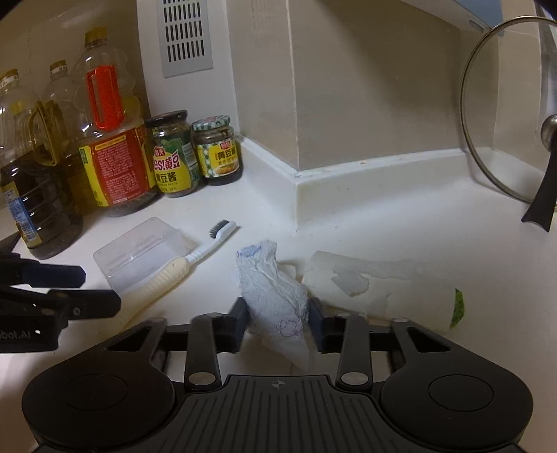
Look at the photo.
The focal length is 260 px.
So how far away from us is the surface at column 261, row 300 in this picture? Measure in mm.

133 millimetres

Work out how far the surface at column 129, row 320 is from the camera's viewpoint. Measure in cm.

18.3 centimetres

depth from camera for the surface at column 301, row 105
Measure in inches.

8.4 inches

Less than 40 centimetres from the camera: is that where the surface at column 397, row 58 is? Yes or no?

yes

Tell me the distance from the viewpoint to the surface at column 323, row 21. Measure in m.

0.171 metres

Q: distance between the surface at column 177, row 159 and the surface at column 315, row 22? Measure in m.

0.254 metres

